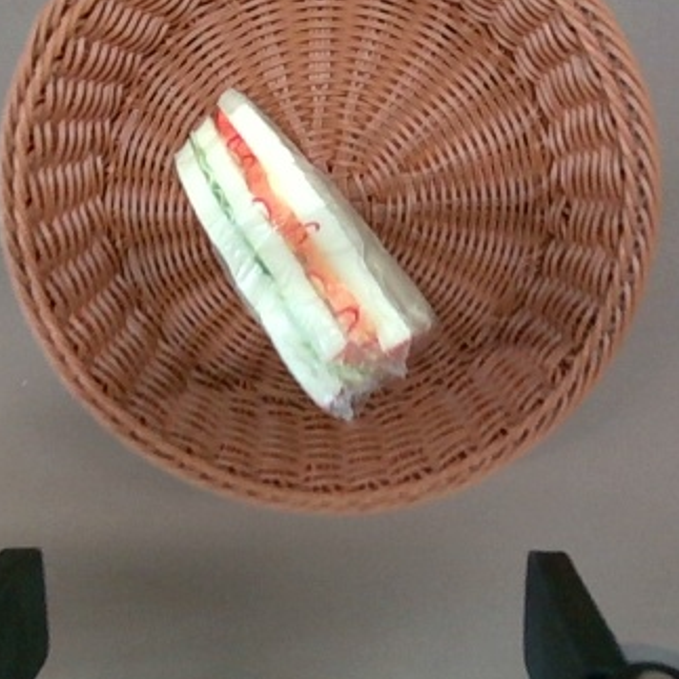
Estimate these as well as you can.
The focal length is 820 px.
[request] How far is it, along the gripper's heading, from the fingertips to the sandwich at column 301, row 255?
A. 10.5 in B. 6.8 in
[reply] B.
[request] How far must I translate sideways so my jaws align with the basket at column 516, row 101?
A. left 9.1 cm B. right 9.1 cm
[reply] B.
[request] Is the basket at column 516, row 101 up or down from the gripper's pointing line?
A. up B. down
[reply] A.
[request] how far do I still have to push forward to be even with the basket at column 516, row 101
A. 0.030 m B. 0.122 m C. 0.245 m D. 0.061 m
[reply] C.
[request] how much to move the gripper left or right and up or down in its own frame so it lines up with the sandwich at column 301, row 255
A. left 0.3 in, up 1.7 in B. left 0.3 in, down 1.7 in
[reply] A.
